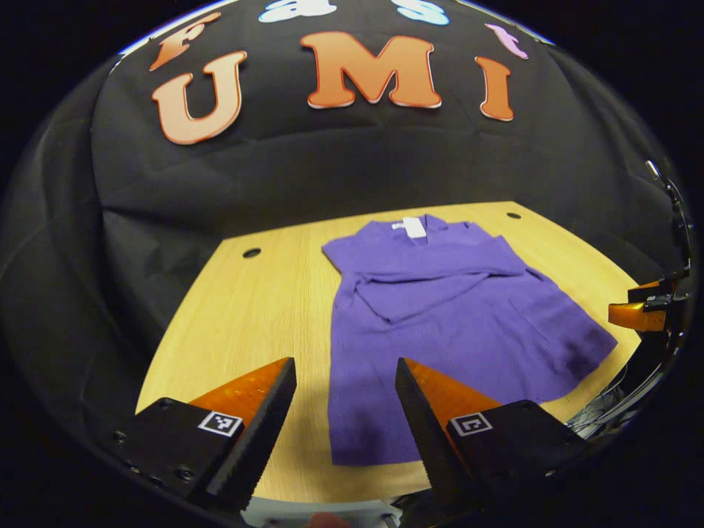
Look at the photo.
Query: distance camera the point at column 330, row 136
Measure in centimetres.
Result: 54.6cm
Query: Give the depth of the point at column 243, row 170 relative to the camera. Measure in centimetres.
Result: 57.1cm
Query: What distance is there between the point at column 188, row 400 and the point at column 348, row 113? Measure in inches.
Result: 29.8in
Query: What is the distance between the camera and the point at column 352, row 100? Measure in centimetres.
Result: 46.9cm
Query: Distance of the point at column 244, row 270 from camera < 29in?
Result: yes
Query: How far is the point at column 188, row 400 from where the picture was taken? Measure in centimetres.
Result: 21.1cm
